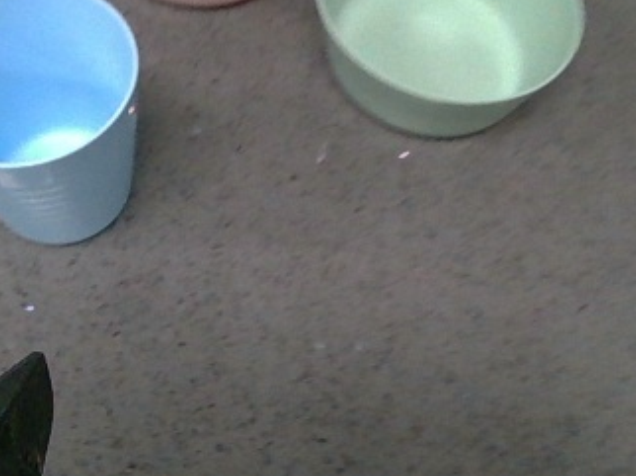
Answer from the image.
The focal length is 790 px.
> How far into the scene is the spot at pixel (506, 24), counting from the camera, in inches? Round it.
Around 15 in.
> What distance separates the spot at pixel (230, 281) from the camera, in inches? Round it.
13 in from the camera.
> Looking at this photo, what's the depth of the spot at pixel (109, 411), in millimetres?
I'd say 292 mm.
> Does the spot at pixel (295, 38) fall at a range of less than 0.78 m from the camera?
Yes.
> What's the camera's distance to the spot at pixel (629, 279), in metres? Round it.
Somewhere near 0.34 m.
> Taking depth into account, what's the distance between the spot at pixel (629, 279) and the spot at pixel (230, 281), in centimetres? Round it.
The distance is about 17 cm.
